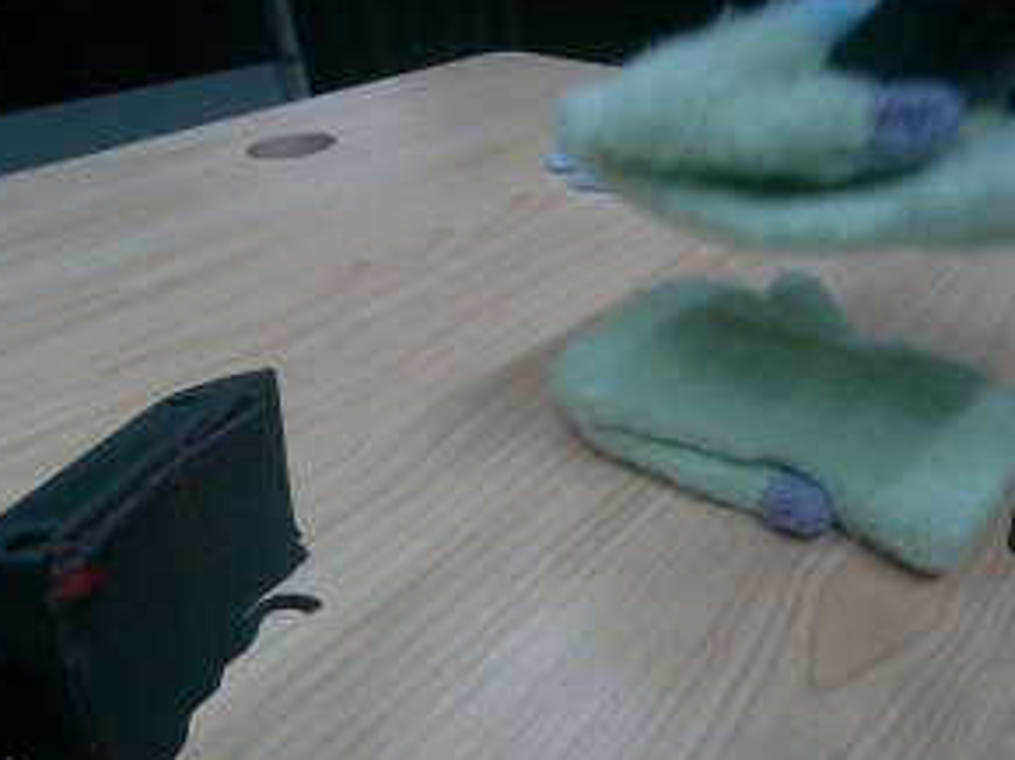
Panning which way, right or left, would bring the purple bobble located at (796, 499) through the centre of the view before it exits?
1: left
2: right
2

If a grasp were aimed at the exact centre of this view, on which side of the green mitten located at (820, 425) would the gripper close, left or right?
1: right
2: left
2

